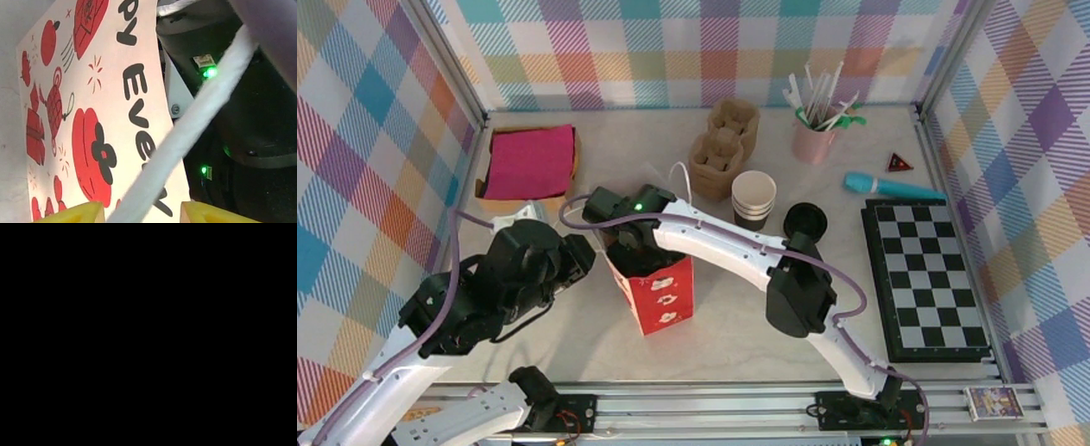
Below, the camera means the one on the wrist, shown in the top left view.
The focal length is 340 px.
Is the bag at 93,56 on the gripper's line, within 1 centimetre? Return JSON. Answer: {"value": false}
Is the bag at 93,56 still farther away than 23 centimetres along the line the tool tip is pointing? Return JSON. Answer: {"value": false}
